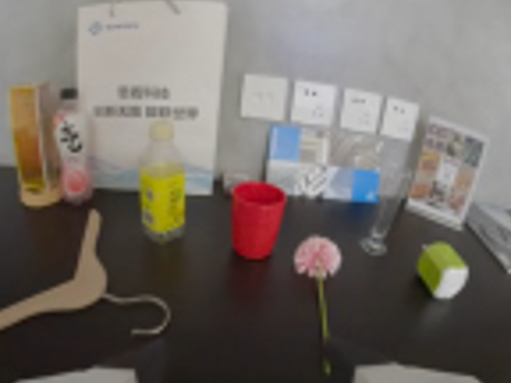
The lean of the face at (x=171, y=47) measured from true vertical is 5°.
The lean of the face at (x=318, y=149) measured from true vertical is 13°.
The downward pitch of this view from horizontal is 25°.
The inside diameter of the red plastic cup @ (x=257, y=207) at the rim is 6 cm.
